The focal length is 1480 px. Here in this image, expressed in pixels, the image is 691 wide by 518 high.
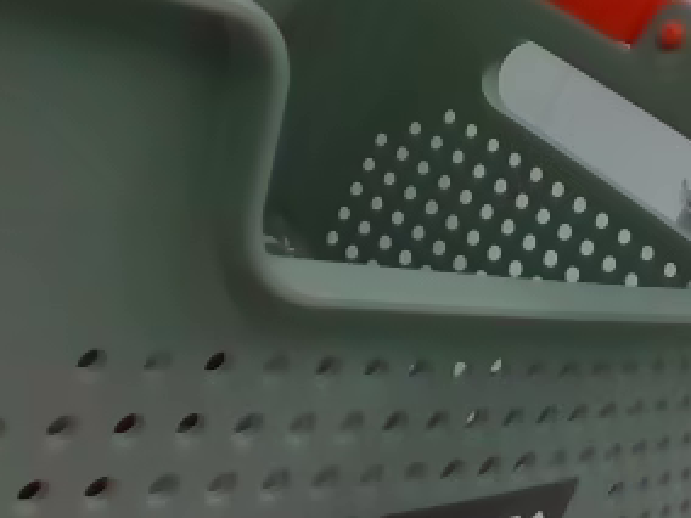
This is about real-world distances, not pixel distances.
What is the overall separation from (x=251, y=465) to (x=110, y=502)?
23 millimetres

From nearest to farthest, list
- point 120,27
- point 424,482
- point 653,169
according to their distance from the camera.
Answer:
point 120,27, point 424,482, point 653,169

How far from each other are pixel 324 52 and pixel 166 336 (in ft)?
1.101

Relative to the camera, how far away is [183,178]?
182mm

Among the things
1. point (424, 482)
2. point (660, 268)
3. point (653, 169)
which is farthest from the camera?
point (653, 169)

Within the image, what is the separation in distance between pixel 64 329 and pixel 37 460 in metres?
0.021

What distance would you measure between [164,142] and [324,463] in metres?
0.074

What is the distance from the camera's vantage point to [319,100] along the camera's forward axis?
52.7 centimetres

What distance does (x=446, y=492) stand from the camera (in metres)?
0.259

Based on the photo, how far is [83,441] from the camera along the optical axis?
200 millimetres

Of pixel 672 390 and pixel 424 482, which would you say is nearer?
pixel 424 482

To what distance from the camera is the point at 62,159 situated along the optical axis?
0.561 ft

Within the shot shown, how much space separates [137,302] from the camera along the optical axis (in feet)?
0.625

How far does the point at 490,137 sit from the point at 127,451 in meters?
0.309

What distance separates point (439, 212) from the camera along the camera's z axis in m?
0.507

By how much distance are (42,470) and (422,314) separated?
0.184 ft

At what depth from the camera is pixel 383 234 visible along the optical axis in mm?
521

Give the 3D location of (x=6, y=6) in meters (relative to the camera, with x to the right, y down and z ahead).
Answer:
(-0.034, -0.026, 0.154)

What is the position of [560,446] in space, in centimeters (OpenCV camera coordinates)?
(4.0, 3.5, 27.8)

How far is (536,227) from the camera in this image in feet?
1.583

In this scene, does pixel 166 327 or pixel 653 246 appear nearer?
pixel 166 327

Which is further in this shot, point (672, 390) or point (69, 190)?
point (672, 390)

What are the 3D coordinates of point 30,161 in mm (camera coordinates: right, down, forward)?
(-35, -11, 169)
